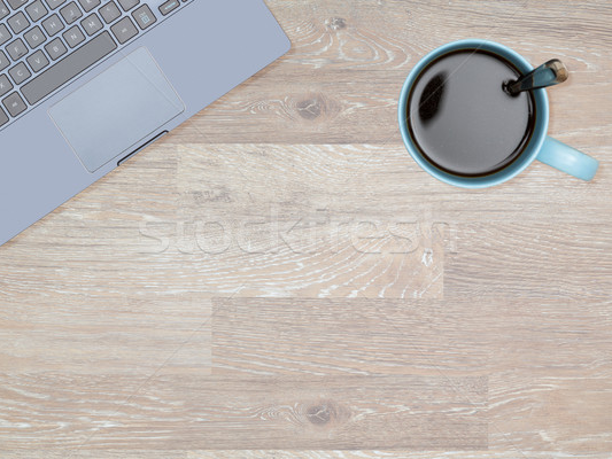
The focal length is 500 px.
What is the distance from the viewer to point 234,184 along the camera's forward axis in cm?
59

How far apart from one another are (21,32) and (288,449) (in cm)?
55

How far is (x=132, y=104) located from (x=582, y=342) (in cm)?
58

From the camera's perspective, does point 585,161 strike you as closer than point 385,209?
Yes

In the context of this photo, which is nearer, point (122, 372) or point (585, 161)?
point (585, 161)

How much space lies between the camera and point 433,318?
60 centimetres

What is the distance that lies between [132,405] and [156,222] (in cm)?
22

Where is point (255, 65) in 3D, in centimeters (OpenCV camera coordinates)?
(-6, -18, 56)

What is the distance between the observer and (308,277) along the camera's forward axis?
595 millimetres

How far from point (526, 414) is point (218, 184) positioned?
0.45m

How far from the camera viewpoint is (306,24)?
23.0 inches

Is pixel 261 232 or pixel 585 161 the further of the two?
pixel 261 232

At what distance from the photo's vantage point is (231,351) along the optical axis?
59 cm

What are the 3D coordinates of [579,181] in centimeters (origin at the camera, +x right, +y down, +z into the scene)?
(32, -6, 59)

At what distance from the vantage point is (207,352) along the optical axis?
593 mm

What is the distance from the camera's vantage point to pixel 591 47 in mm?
587

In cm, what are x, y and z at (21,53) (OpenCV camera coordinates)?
(-30, -19, 53)

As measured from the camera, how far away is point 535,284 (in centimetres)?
60

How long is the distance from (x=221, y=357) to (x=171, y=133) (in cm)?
27

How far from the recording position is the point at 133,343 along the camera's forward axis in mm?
592

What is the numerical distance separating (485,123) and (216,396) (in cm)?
43
